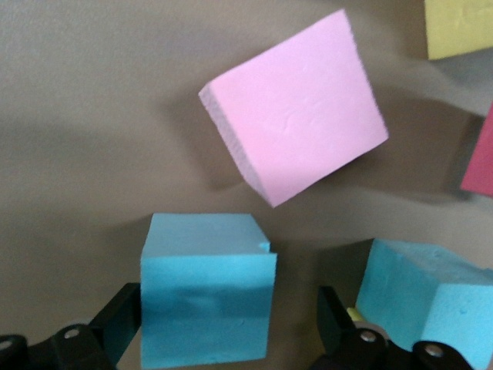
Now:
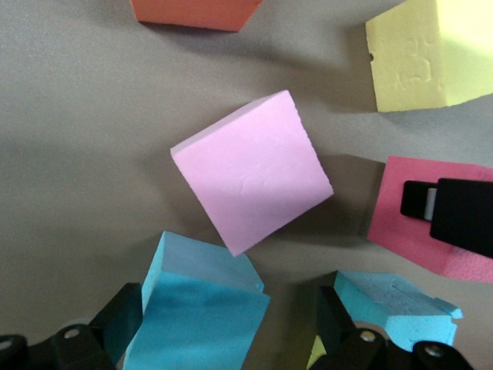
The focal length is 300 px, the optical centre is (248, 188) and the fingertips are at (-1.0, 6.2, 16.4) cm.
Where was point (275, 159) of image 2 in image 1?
[325, 94]
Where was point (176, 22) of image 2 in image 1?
out of view
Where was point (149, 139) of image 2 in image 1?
[174, 81]
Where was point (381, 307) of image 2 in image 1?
[428, 274]
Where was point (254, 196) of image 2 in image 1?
[299, 136]
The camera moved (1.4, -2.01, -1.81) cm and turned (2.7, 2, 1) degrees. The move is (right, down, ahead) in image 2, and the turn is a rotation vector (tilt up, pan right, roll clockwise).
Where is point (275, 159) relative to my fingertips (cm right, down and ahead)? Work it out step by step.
Match in image 1: (325, 94)
Lens distortion: small
Without the rotation = (325, 94) rotated by (-2.7, -2, -1) degrees = (311, 109)
Disparity in y = 109 - 159 = -50 px
Pixels from centre = 109 - 188 = -79 px
Depth = (focal length * move down - pixels from centre * move ahead) / disparity = (300 * (-2.01) - (-79) * (-1.81)) / (-50) = (-603 - 142.99) / (-50) = -745.99 / (-50) = 14.9 cm
Right of the camera = (x - centre x) * depth / focal length = (275 - 248) * 14.9 / 300 = 1.3 cm
Down from the camera = (y - centre y) * depth / focal length = (159 - 188) * 14.9 / 300 = -1.4 cm
Offset = (right, down, depth) - fingertips = (1.3, -1.4, 14.9) - (-1.0, 6.2, 16.4) = (2.3, -7.6, -1.5) cm
Would closing now pinch that exact spot? no
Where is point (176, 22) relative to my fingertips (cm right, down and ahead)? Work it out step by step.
Match in image 1: out of view, so can't triangulate
Estimated depth: about 17.1 cm
Right of the camera: about -4.2 cm
Down from the camera: about -9.6 cm
Offset = (right, down, depth) - fingertips = (-4.2, -9.6, 17.1) - (-1.0, 6.2, 16.4) = (-3.2, -15.8, 0.7) cm
Would closing now pinch that exact spot? no
